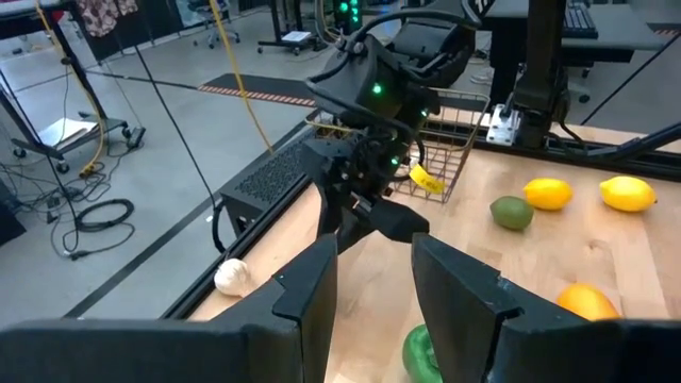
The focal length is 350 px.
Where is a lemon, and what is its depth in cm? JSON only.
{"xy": [628, 193], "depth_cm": 52.3}
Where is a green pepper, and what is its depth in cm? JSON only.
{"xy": [419, 361], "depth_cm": 30.8}
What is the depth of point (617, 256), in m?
0.47
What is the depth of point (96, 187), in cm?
223.4
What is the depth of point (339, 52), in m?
0.32
